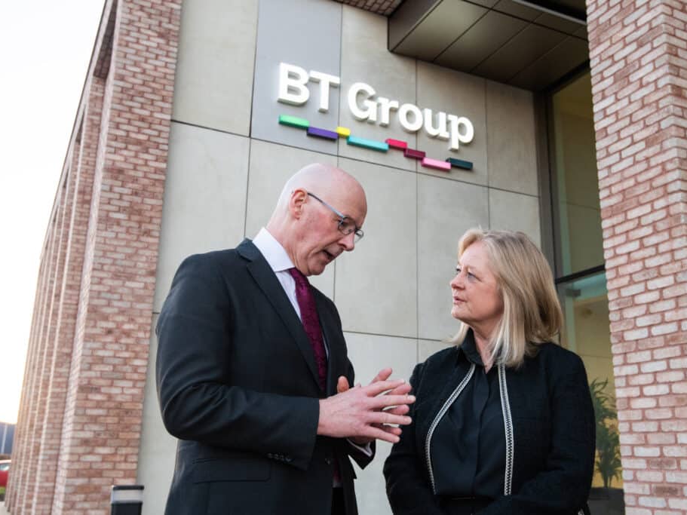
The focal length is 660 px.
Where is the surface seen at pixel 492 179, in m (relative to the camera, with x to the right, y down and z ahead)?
(2.27, -1.19, 10.06)

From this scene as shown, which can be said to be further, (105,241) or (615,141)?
(105,241)

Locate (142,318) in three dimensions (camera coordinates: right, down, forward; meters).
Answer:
(-2.25, 0.68, 7.41)

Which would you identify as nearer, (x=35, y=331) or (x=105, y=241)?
(x=105, y=241)

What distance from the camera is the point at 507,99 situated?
10549 mm

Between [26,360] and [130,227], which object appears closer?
[130,227]

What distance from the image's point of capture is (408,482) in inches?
97.3

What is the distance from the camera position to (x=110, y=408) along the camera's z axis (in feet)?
23.4

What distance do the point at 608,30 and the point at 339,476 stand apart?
183 inches

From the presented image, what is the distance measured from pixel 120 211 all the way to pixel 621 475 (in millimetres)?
6827

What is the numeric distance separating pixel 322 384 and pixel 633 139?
3.91 metres

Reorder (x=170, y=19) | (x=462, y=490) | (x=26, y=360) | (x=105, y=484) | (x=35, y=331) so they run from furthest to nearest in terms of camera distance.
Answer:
(x=26, y=360), (x=35, y=331), (x=170, y=19), (x=105, y=484), (x=462, y=490)

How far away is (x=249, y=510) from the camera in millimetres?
1809

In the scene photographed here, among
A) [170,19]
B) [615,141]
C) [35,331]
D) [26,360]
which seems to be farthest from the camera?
[26,360]

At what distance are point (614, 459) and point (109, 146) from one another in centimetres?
719

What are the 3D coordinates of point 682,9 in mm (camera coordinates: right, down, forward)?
(2568, -1882, 4967)

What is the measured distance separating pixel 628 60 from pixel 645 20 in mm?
304

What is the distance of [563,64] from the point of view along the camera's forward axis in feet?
32.5

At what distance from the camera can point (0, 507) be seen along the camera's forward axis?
23846 millimetres

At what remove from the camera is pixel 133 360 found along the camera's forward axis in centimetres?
729

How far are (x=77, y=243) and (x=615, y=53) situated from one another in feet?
30.5

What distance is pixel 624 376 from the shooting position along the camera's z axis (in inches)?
192

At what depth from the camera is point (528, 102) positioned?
1070 centimetres
